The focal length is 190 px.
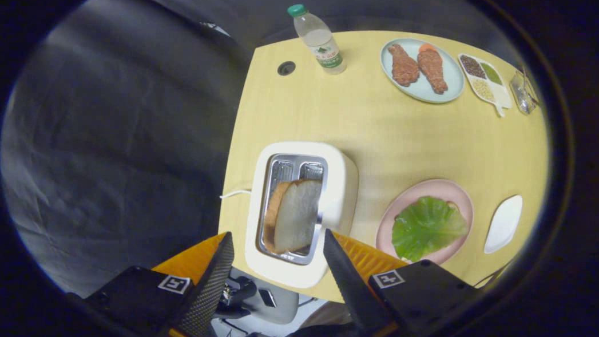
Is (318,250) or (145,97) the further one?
(145,97)

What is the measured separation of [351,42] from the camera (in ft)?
1.289

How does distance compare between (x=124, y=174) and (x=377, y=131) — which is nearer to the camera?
(x=377, y=131)

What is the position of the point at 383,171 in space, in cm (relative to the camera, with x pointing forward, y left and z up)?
(33.6, -16.2, -0.7)

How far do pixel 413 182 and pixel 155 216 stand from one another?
2.625ft

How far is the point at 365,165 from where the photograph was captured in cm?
35.2

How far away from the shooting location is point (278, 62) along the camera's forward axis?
47.6 centimetres

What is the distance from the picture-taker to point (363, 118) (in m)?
0.364

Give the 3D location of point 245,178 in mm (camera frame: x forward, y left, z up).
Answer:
(470, 138, -31)

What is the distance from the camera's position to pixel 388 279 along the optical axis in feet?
0.222

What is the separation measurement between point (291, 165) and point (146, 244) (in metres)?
0.740

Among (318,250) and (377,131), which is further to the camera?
(377,131)

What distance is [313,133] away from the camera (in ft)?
1.323

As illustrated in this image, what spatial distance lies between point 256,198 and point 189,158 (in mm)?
496

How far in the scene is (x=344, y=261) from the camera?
101mm

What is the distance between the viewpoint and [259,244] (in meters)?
0.244

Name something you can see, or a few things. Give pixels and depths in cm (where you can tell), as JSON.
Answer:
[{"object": "toaster", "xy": [340, 179], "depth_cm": 20.4}, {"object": "bread slice", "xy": [297, 214], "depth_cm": 19.5}, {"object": "pink plate", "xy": [460, 194]}]

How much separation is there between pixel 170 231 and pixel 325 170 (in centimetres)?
73.0
